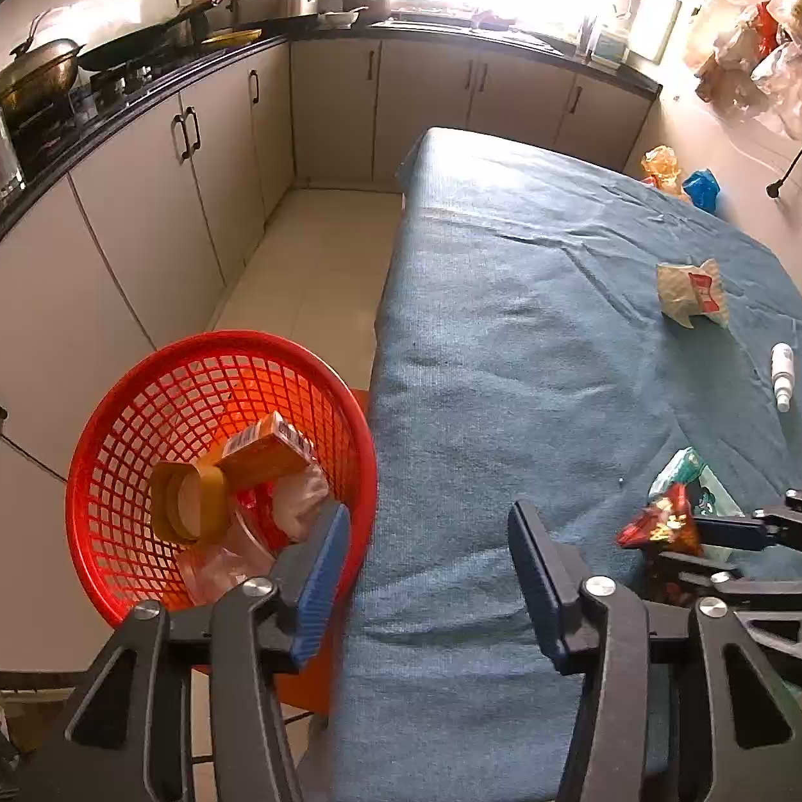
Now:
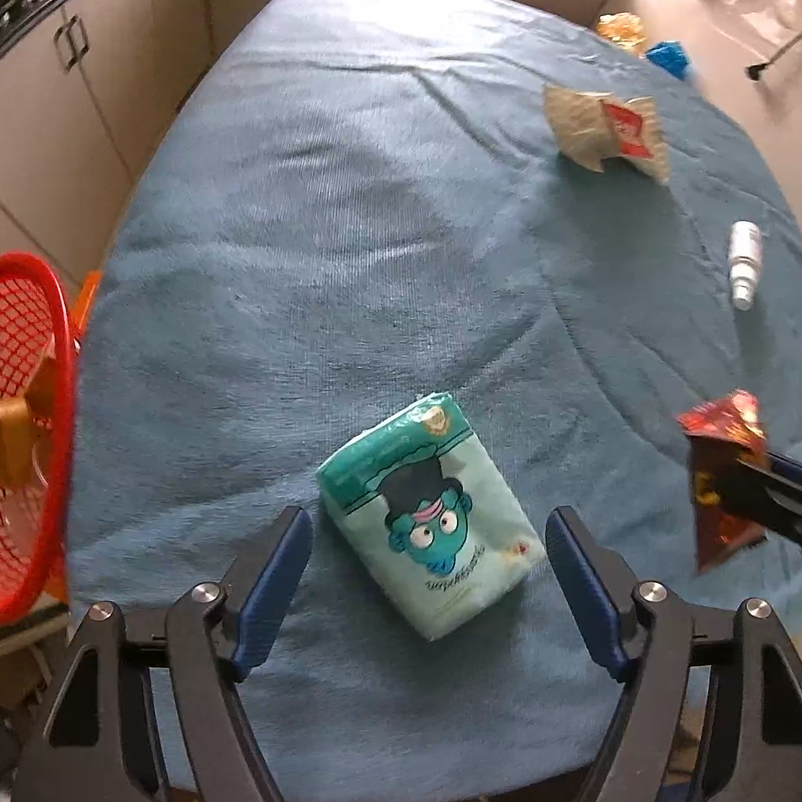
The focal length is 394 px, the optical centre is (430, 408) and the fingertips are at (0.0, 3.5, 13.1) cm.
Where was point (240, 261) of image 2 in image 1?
[502, 388]
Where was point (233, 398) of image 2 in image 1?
[517, 478]
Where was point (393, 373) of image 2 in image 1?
[605, 466]
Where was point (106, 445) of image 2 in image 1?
[411, 507]
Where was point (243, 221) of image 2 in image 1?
[494, 358]
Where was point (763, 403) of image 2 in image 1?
out of view
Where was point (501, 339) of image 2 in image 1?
[656, 445]
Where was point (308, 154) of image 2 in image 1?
[521, 314]
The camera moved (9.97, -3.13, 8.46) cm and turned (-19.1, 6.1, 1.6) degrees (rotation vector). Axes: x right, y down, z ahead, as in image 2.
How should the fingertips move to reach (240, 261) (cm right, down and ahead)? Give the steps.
In image 1: (502, 388)
Lens distortion: too large to triangulate
Depth ≈ 14.7 cm
Right of the camera ≈ -8.2 cm
Down from the camera ≈ -6.3 cm
From the fingertips = (right, down, depth) - fingertips = (-8.2, -6.3, 14.7) - (0.0, 3.5, 13.1) = (-8.2, -9.8, 1.6) cm
Between the fingers? no
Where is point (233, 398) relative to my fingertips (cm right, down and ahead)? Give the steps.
In image 1: (517, 478)
Lens distortion: too large to triangulate
Depth ≈ 13.6 cm
Right of the camera ≈ -7.5 cm
Down from the camera ≈ -0.4 cm
From the fingertips = (right, down, depth) - fingertips = (-7.5, -0.4, 13.6) - (0.0, 3.5, 13.1) = (-7.5, -3.9, 0.5) cm
Between the fingers? no
